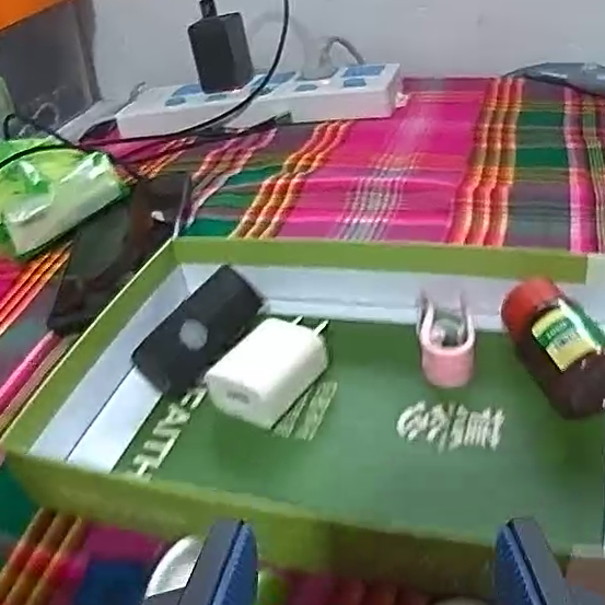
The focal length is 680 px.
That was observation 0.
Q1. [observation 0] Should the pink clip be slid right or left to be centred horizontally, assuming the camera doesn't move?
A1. left

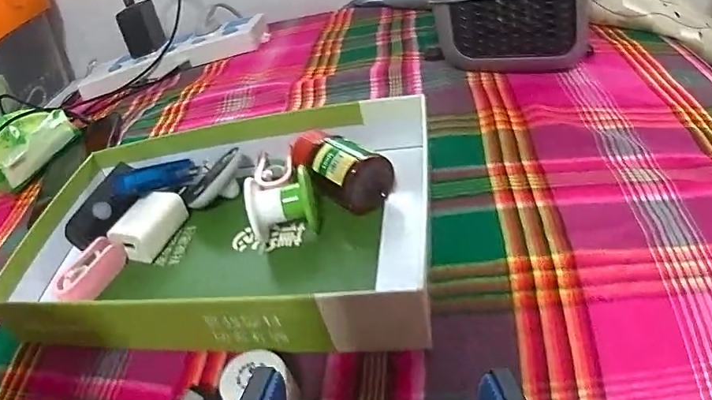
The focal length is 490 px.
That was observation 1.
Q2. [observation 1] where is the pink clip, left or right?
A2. left

